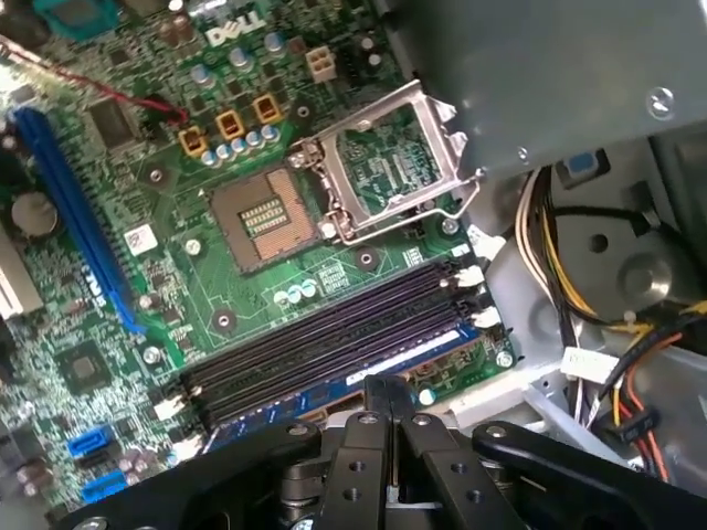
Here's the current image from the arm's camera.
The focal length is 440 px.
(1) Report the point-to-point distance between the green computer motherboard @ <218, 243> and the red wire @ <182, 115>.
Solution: approx 6.1 centimeters
